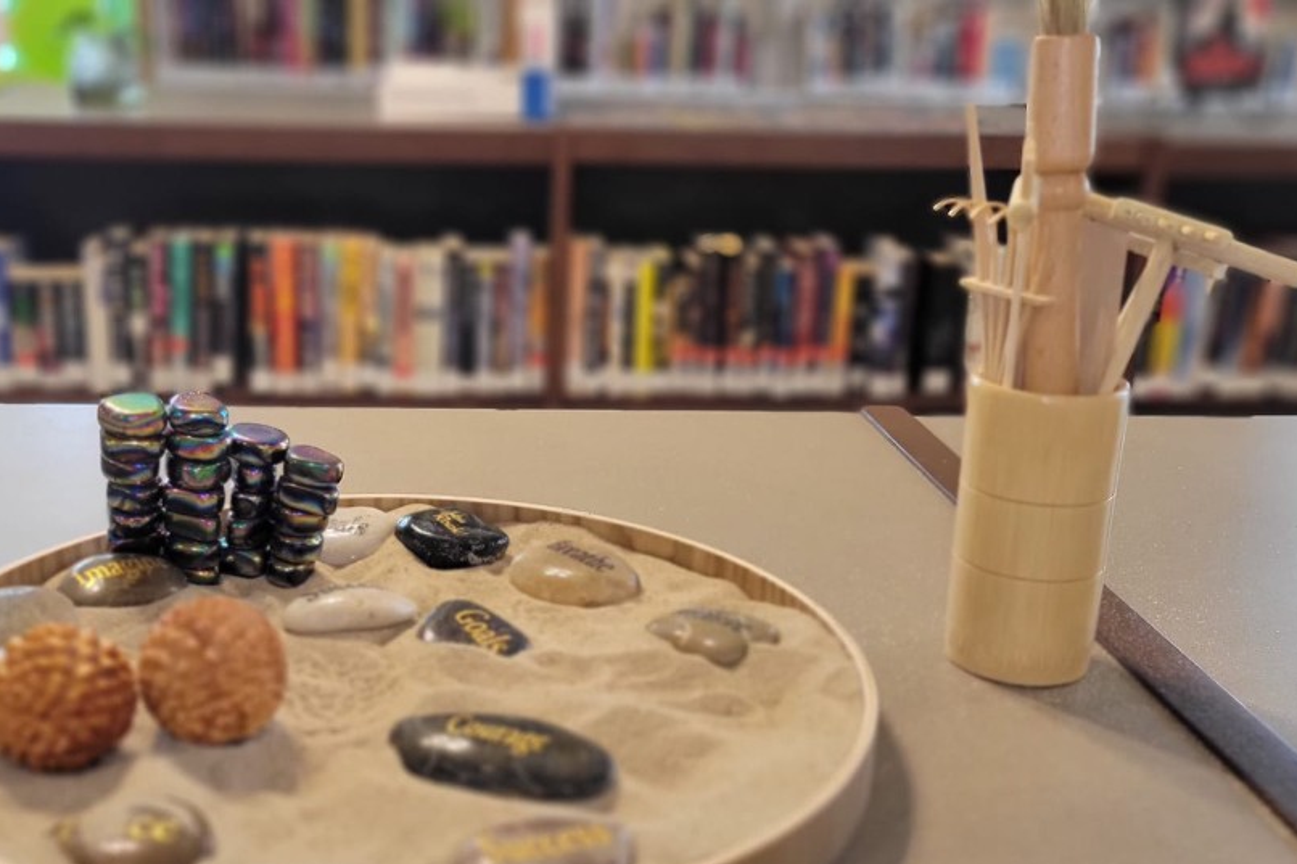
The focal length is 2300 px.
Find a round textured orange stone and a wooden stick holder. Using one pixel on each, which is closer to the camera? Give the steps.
Round textured orange stone: pixel (57, 697), depth ≈ 60.9 cm
Wooden stick holder: pixel (1032, 530), depth ≈ 69.5 cm
Comparison: 60.9 < 69.5
Closer to the camera: round textured orange stone
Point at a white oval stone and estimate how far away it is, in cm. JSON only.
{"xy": [543, 861], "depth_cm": 57.2}
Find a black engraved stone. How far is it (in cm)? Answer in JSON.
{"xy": [504, 757], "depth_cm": 61.8}
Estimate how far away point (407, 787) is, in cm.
61.6
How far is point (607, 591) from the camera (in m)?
0.743
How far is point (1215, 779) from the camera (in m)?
0.671
